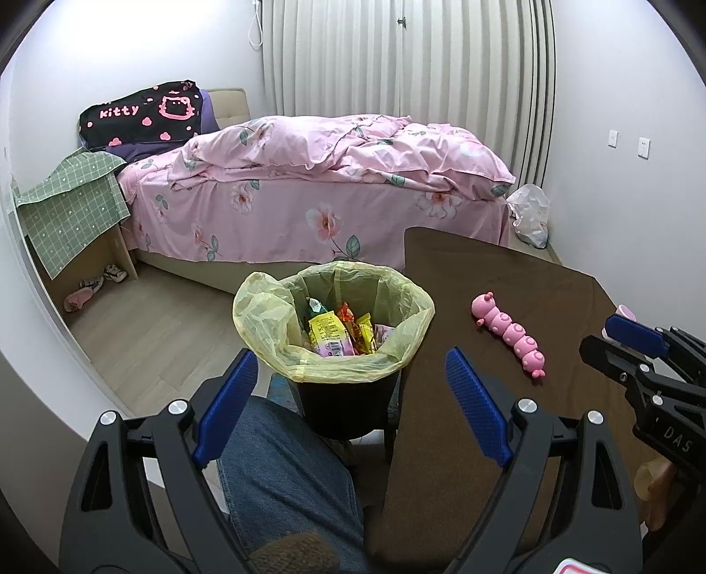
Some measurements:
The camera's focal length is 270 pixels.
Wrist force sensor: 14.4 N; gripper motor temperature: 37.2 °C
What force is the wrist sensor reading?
The wrist force sensor reads 14.4 N.

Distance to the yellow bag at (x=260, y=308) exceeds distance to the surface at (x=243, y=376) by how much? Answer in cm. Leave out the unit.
21.2

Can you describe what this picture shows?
It shows a bedroom seen from a gripper with blue pads, with a lined bin and a brown table in front and a bed with floral bedding behind.

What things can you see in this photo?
I can see a bed, curtains, a lined bin with wrappers in it, a brown table, a pink segmented toy, a white plastic bag, wall switches and a person's leg in jeans.

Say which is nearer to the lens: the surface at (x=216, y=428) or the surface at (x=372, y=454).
surface at (x=216, y=428)

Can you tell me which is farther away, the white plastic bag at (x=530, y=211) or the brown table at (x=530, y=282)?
white plastic bag

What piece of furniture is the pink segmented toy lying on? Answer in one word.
Table

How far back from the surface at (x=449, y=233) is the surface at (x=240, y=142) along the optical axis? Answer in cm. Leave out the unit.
13.6

